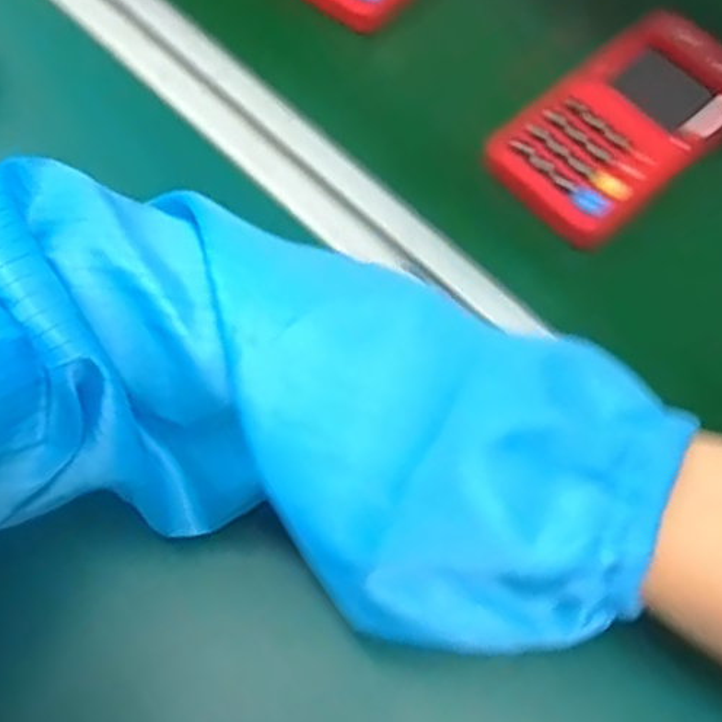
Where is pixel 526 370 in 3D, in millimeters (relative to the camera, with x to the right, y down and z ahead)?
(47, 3, 258)

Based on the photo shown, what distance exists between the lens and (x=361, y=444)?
26.2 cm

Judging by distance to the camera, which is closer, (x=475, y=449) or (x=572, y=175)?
(x=475, y=449)

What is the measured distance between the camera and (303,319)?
276 mm

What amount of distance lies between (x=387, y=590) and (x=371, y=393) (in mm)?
57

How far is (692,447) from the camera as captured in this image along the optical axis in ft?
0.871

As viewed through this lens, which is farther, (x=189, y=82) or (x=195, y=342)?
(x=189, y=82)

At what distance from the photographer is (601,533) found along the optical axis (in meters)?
0.250

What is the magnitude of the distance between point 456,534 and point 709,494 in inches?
2.95

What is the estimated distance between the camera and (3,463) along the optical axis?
11.09 inches

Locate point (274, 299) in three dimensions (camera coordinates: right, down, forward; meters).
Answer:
(-0.027, -0.019, 0.281)

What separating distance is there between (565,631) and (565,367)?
7.8 cm

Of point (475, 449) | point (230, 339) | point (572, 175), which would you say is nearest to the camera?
point (475, 449)

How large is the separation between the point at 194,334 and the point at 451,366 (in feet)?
0.265

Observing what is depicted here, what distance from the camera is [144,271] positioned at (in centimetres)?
28.0

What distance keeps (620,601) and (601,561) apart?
2.0cm

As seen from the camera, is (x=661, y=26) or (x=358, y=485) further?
(x=661, y=26)

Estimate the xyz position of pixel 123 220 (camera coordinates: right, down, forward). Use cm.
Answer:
(-7.7, -4.6, 28.9)

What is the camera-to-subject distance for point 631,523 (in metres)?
0.250

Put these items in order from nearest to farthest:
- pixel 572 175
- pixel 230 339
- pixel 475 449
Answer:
pixel 475 449 → pixel 230 339 → pixel 572 175

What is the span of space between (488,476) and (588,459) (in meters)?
0.028

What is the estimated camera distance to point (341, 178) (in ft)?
1.493

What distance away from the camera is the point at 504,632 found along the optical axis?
268 mm
